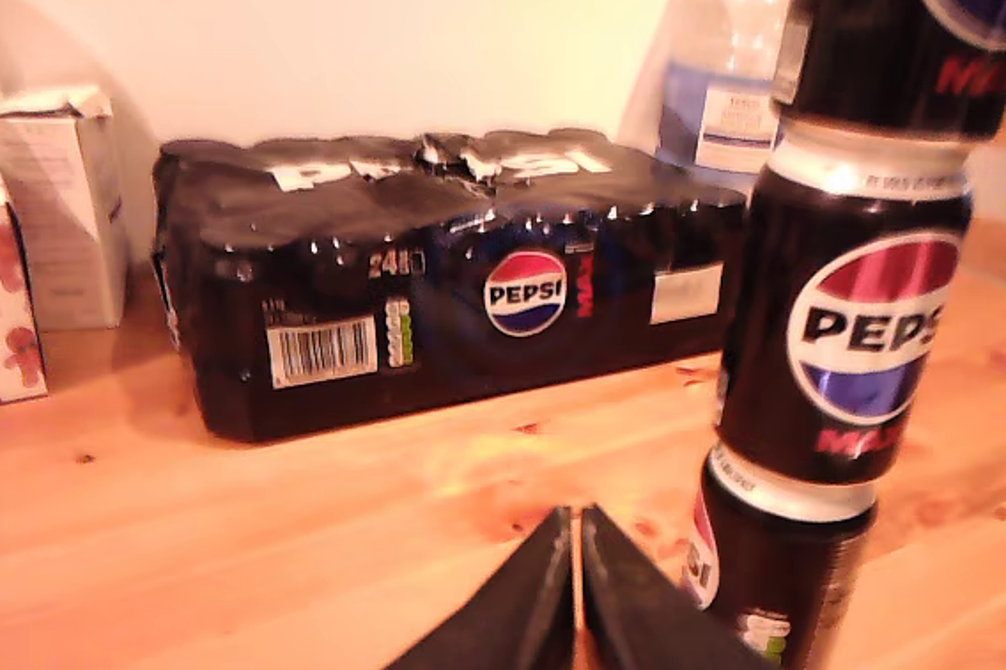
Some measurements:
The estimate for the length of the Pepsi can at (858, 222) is 11.2 centimetres.
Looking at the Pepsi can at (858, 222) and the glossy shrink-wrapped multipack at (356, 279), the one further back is the glossy shrink-wrapped multipack.
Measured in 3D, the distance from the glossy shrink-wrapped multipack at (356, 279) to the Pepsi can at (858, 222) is 30.3 centimetres.
